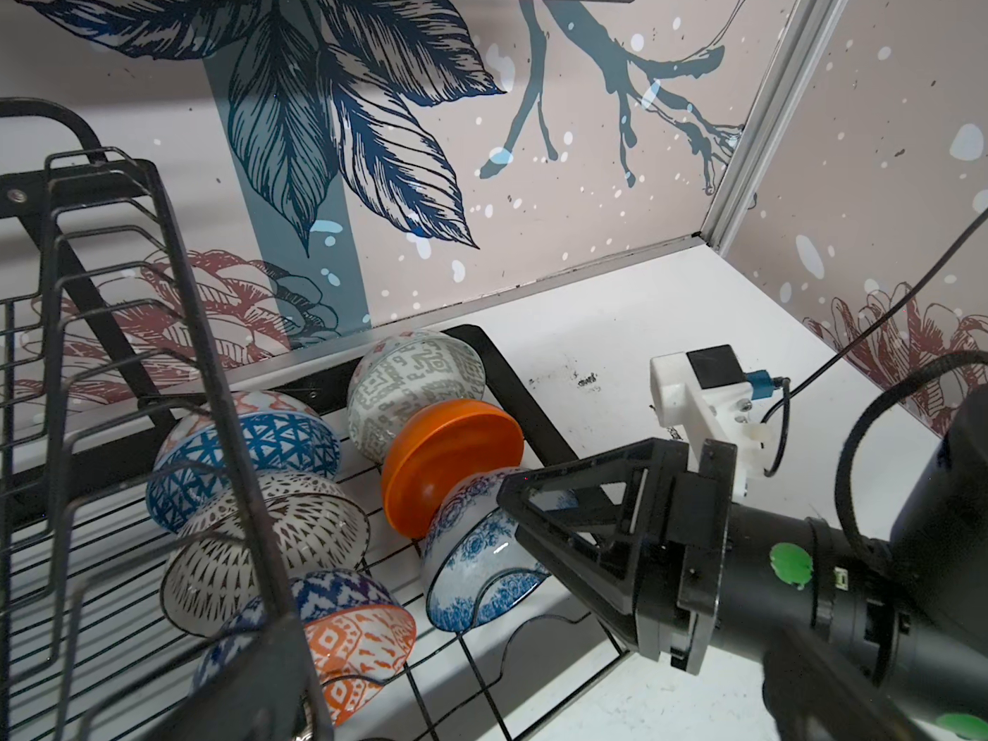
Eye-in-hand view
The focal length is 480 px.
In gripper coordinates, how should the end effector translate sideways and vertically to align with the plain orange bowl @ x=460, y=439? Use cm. left: 5.2 cm, down: 11.7 cm
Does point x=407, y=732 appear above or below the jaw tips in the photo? below
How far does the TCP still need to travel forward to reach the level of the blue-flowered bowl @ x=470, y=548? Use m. 0.147 m
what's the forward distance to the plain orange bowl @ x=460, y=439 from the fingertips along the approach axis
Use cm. 23.0 cm
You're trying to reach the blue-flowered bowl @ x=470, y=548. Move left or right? left
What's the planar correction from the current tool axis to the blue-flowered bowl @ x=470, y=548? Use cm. left: 3.6 cm, down: 13.2 cm
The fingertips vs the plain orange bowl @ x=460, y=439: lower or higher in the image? lower
